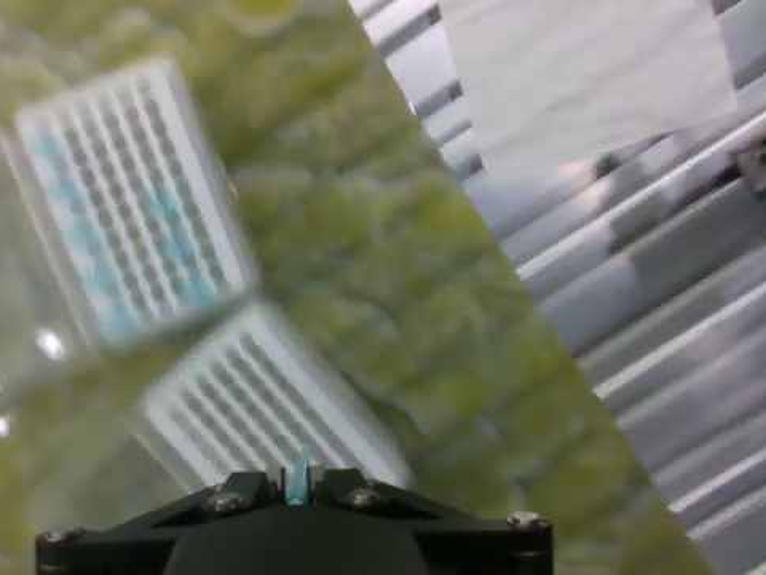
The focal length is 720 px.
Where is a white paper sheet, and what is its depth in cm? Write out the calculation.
Position in the image: (592, 74)
Edge pixels: (463, 91), (720, 34)
Apparent size = √((720 − 463)² + (91 − 34)²) = 263 px
Physical size ≈ 14.2 cm
Distance = focal length × physical size / apparent size = 720 × 14.2 / 263 = 38.9 cm
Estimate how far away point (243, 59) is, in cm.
42.7
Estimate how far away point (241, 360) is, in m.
0.386
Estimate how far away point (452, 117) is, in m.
0.418
